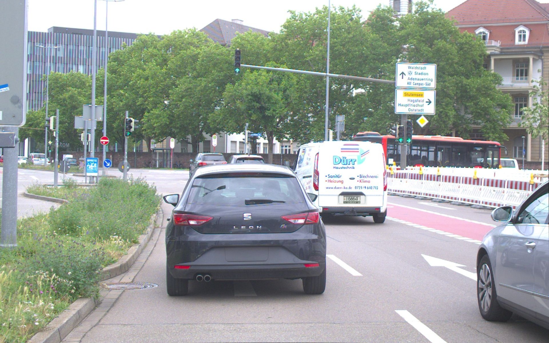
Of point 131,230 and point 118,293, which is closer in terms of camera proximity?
point 118,293

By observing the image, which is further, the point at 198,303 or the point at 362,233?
the point at 362,233

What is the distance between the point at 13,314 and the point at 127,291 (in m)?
3.33

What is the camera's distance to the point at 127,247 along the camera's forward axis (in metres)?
14.7

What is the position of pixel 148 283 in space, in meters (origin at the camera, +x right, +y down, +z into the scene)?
(-1.51, 1.40, 11.92)

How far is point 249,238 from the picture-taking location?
9.52m

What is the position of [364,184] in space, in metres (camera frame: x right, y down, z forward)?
(2.11, 0.38, 22.52)

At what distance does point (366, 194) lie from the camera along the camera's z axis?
22545 mm

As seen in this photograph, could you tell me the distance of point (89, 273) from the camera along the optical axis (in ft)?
31.7

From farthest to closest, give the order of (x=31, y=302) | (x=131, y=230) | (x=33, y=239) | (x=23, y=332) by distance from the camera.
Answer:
1. (x=131, y=230)
2. (x=33, y=239)
3. (x=31, y=302)
4. (x=23, y=332)

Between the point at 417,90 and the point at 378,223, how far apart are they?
918 inches

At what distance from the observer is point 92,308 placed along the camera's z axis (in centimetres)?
926

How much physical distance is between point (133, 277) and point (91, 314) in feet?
11.3

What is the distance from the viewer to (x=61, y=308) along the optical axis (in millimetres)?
8451

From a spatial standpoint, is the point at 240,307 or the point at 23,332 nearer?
the point at 23,332

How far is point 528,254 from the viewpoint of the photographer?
314 inches

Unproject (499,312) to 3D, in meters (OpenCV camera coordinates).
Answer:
(2.01, 1.27, 8.70)

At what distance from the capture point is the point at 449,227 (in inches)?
881

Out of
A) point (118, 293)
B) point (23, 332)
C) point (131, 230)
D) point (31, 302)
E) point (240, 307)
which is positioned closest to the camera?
point (23, 332)

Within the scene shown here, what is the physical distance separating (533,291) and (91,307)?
4053mm

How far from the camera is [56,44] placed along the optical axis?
11.0 m

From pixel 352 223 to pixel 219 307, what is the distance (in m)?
13.7

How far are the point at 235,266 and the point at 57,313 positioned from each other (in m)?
1.81
